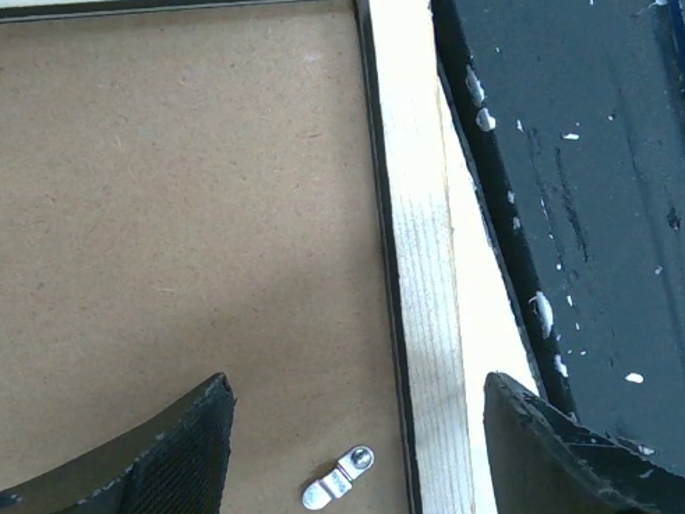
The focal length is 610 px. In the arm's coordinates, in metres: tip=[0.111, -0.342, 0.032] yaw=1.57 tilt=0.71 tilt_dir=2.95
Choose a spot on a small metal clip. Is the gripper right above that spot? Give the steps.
Small metal clip: at (325, 489)
Spot straight below the gripper: (347, 369)
Error right in the image ≈ -0.007 m
Error up in the image ≈ -0.034 m
Image right, in the arm's axes = (cos(yaw), sin(yaw)) = (cos(1.57), sin(1.57)) = (0.001, 1.000)
Image up, in the arm's axes = (-sin(yaw), cos(yaw)) = (-1.000, 0.001)
Move = error right × image right + error up × image up = -0.007 × (0.001, 1.000) + (-0.034) × (-1.000, 0.001) = (0.034, -0.007) m
New position = tip + move = (0.111, -0.342) + (0.034, -0.007) = (0.145, -0.349) m
Length of the move = √(0.034² + (-0.007)²) = 0.035 m
Lined up (within 0.02 m)? 0.035 ≥ 0.02, so no
